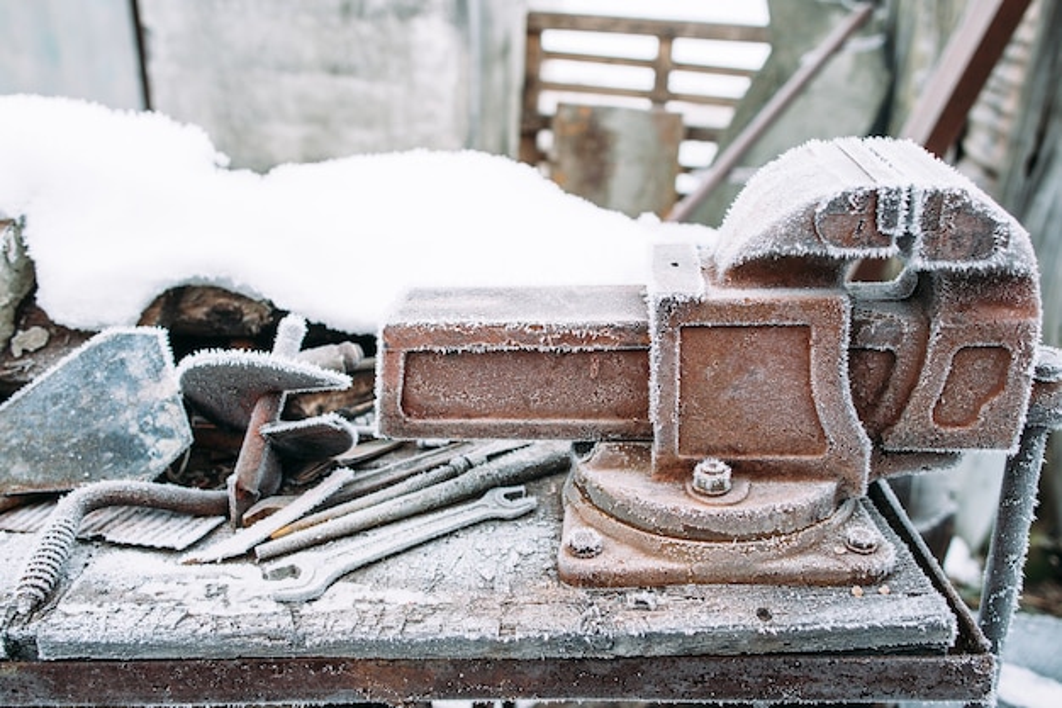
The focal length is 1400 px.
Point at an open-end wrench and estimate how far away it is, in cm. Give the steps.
Position in the image: (387, 544)
Edge pixels: (275, 591), (530, 496)
Size in pixels = √((530 − 275)² + (591 − 496)²) = 272 px
True size ≈ 18.0 cm
Distance = focal length × true size ÷ size in pixels = 1400 × 18.0 ÷ 272 = 92.6 cm
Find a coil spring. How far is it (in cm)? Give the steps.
Position in the image: (46, 562)
Edge pixels: (19, 613), (70, 516)
Size in pixels = √((70 − 19)² + (613 − 516)²) = 110 px
True size ≈ 6.9 cm
Distance = focal length × true size ÷ size in pixels = 1400 × 6.9 ÷ 110 = 87.8 cm
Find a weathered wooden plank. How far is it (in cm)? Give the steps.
Position in the image: (469, 606)
Edge pixels: (34, 620), (950, 613)
Size in pixels = √((950 − 34)² + (620 − 613)²) = 916 px
True size ≈ 56.1 cm
Distance = focal length × true size ÷ size in pixels = 1400 × 56.1 ÷ 916 = 85.7 cm
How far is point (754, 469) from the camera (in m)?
0.909
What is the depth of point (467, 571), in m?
0.908
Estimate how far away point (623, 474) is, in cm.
92.1
